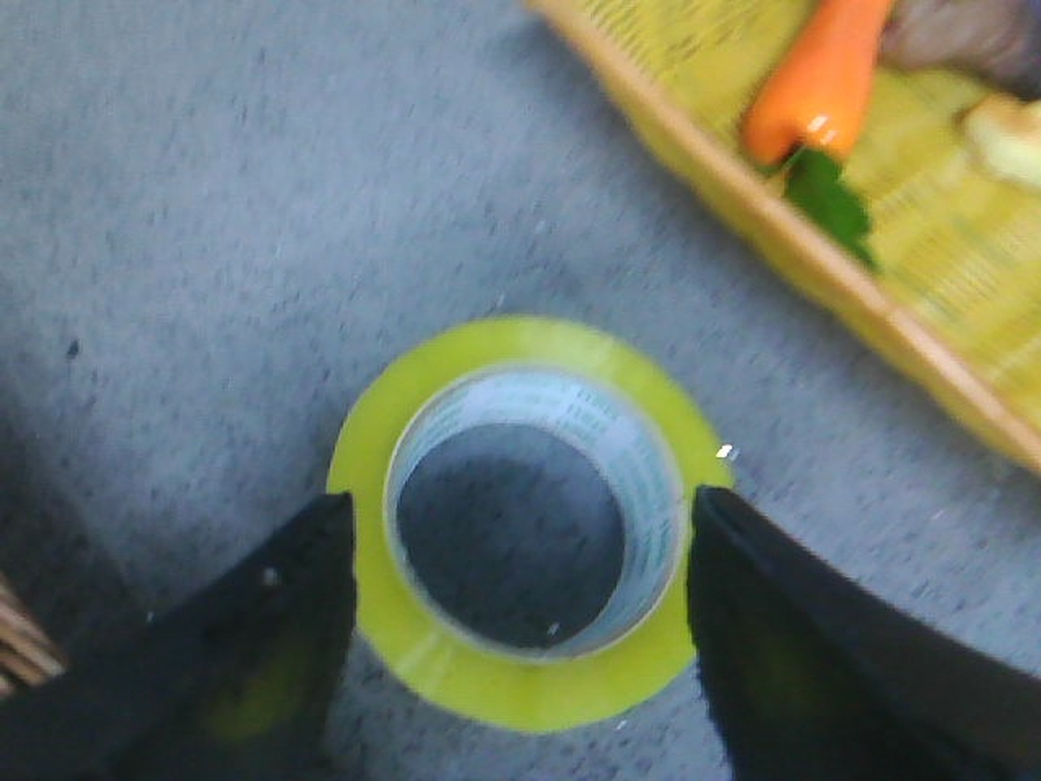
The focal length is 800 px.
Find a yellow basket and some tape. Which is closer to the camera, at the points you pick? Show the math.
Yellow basket: pixel (949, 309), depth ≈ 30.1 cm
Tape: pixel (558, 378), depth ≈ 22.8 cm
Depths: 22.8 < 30.1
Closer: tape
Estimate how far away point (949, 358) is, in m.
0.227
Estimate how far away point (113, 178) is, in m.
0.272
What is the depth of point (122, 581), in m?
0.226
